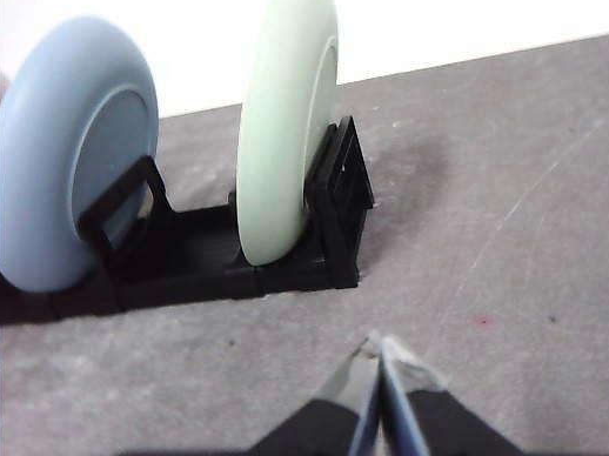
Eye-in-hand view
Break down the path from the hand to the blue plate at 71,156 into its three gripper-frame parts. A rough figure will do.
=> 7 inches to the left, 0 inches up, 8 inches forward.
how much sideways and how much vertical for the gripper to target the pale green plate at 281,113
A rough figure will do.
=> 2 inches to the left, 1 inch up.
How far is the pale green plate at 281,113 in front of your fingers, counting only the gripper's forward direction? A rough figure will do.
=> ~7 inches.
Is the gap between the fingertips and the plate rack at 209,255 smaller than 30 inches?
=> Yes.
